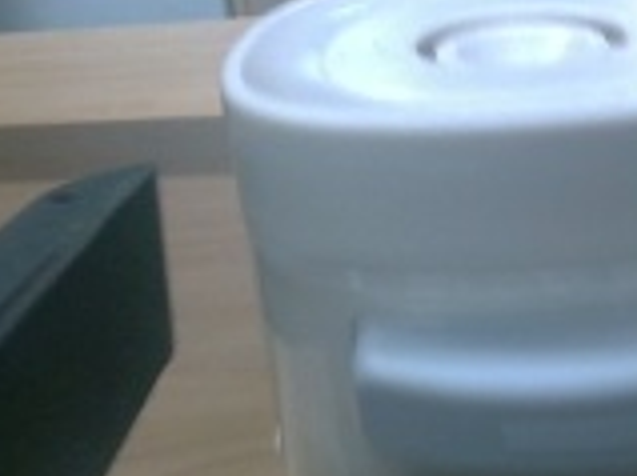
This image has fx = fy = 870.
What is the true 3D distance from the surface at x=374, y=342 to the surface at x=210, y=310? approximately 8.7 in
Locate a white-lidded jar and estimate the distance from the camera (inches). x=534, y=310, 2.6 in
